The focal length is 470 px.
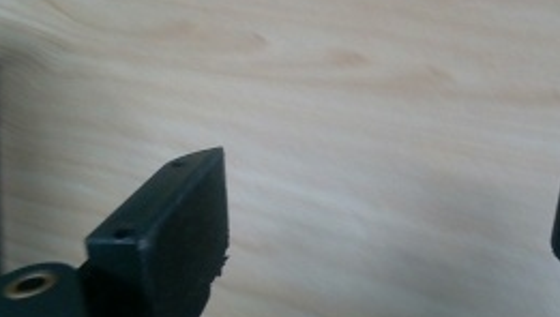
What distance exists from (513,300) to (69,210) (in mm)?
166

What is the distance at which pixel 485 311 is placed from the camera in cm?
13.9

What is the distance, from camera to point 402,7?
0.717 feet

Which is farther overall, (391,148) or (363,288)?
(391,148)

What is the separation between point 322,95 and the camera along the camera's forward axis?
0.654 feet

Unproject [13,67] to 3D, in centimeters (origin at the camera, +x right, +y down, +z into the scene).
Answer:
(-13.0, -4.5, 25.0)

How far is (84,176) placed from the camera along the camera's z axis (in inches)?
7.94

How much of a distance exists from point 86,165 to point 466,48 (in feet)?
0.56

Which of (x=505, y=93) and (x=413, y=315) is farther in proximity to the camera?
(x=505, y=93)

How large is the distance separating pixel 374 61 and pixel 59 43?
0.16 metres

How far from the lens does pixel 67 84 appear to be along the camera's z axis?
23.5 centimetres

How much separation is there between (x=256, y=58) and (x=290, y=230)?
8.9cm

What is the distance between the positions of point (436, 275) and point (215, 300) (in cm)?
7.4

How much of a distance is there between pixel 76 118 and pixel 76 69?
0.105 ft

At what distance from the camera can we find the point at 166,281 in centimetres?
7.6

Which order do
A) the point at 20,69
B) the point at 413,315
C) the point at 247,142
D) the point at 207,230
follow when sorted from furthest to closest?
the point at 20,69, the point at 247,142, the point at 413,315, the point at 207,230

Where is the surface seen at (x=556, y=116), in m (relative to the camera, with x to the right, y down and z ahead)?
(0.108, -0.016, 0.169)

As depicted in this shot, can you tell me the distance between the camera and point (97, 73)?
23.4cm

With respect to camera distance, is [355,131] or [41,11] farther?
[41,11]

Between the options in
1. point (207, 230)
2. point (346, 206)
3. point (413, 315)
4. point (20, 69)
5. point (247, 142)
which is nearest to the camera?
point (207, 230)

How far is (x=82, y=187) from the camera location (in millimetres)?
199

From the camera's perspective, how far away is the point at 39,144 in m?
0.22

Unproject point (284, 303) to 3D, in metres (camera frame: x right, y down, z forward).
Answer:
(0.002, 0.048, 0.155)
